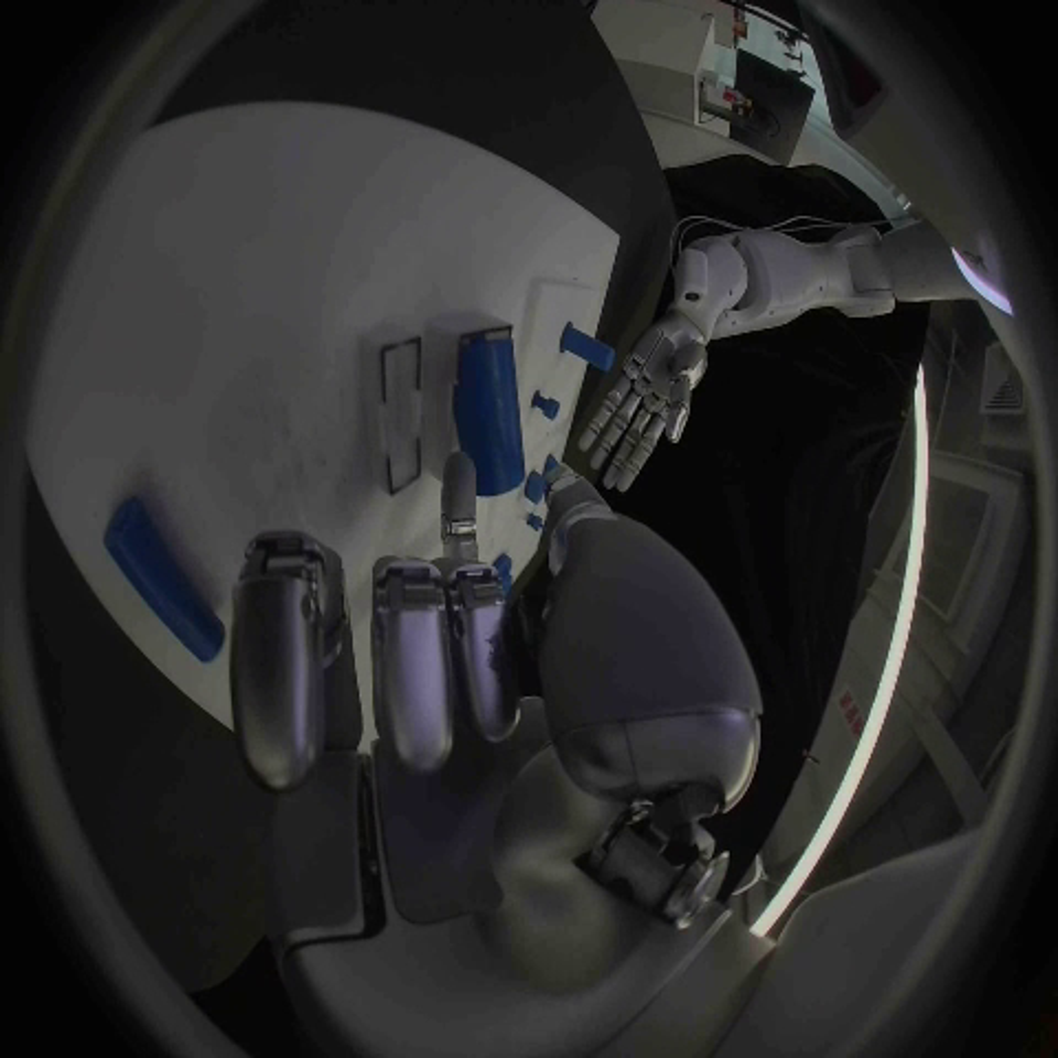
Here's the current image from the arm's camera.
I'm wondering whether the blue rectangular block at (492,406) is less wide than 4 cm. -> yes
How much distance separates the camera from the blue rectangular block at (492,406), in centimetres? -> 12.5 cm
